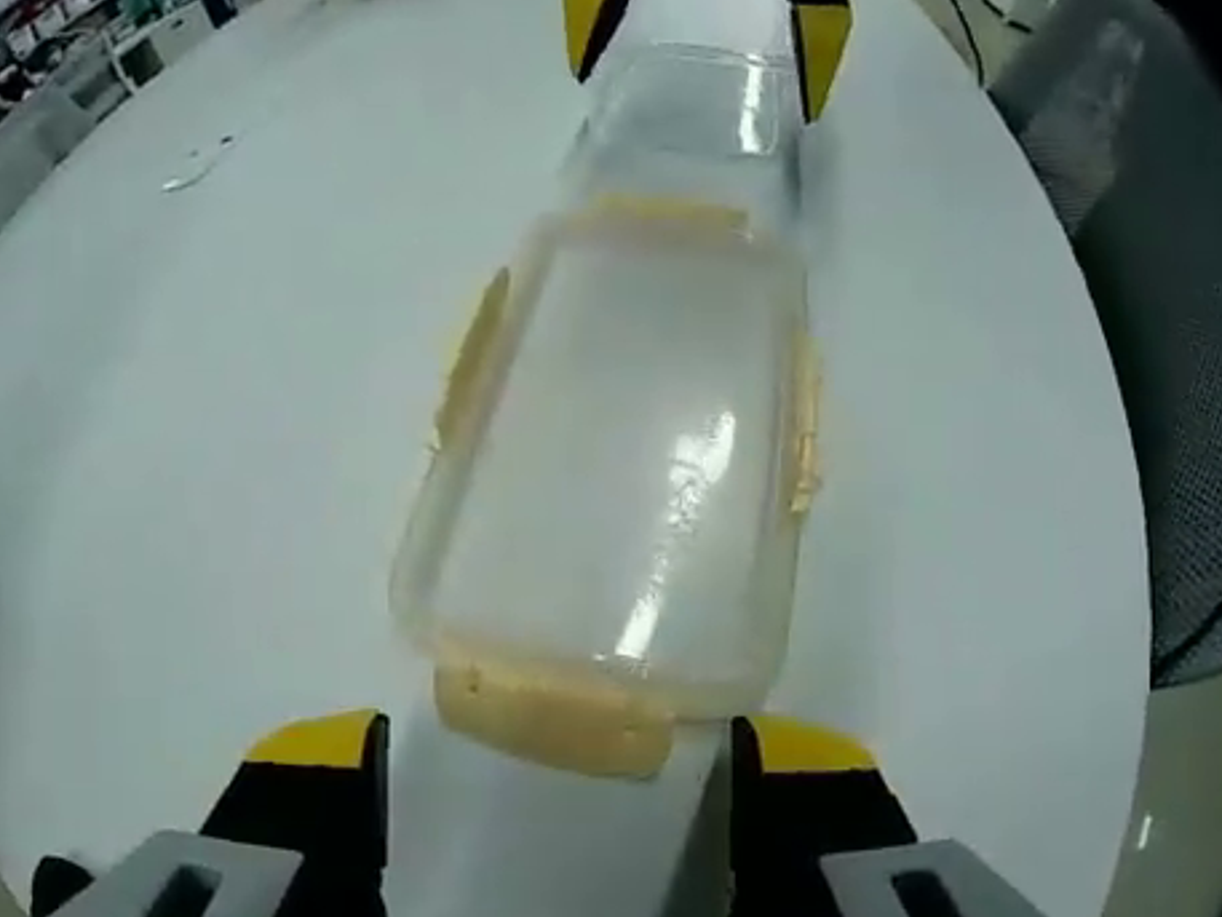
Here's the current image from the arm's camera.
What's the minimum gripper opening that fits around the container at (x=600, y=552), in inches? 4 inches.
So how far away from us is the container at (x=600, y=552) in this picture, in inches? 6 inches.
